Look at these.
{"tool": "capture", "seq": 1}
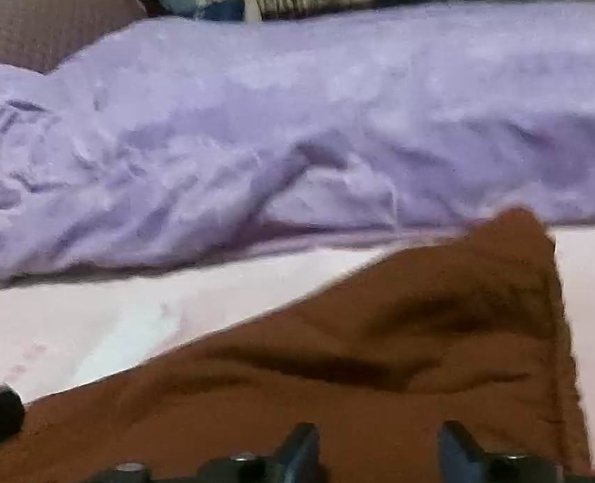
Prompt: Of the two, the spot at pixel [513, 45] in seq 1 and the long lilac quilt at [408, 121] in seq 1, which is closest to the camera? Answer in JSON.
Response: {"value": "long lilac quilt at [408, 121] in seq 1"}

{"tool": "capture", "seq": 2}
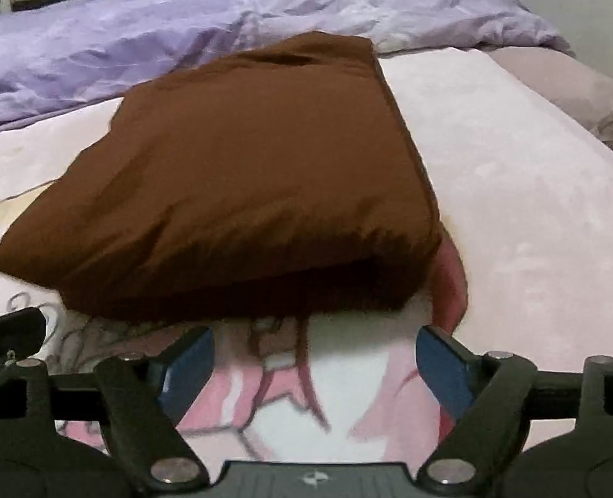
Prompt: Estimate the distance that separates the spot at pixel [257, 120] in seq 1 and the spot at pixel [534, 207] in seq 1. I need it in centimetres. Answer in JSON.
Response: {"value_cm": 35.8}

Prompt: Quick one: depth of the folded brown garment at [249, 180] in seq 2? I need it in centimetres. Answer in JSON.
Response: {"value_cm": 25.5}

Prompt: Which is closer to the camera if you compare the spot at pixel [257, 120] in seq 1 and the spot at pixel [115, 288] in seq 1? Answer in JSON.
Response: {"value": "spot at pixel [115, 288] in seq 1"}

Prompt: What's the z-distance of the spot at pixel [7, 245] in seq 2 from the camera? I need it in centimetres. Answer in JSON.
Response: {"value_cm": 23.8}

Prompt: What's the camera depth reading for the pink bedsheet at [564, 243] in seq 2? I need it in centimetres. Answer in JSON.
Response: {"value_cm": 32.0}

